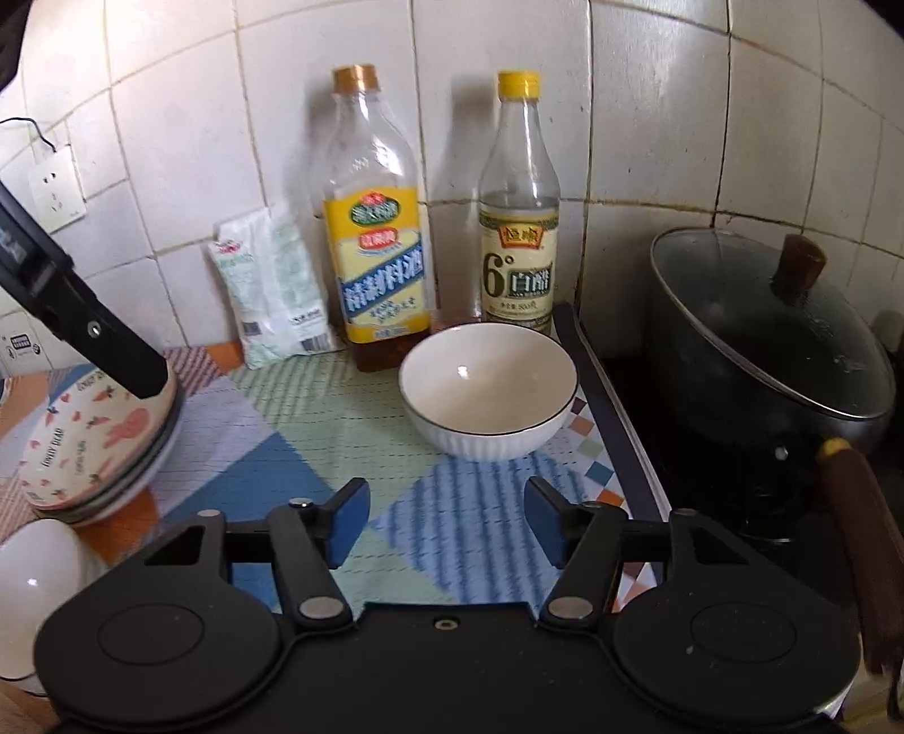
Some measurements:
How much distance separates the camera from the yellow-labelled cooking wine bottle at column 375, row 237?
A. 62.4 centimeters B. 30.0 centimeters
B. 30.0 centimeters
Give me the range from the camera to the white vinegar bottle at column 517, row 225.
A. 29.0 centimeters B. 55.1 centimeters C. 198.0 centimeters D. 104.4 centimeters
A. 29.0 centimeters
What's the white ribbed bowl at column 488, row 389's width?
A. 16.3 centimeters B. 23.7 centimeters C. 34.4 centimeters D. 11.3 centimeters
D. 11.3 centimeters
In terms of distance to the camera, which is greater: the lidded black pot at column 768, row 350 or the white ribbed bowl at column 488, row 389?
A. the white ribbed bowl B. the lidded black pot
A. the white ribbed bowl
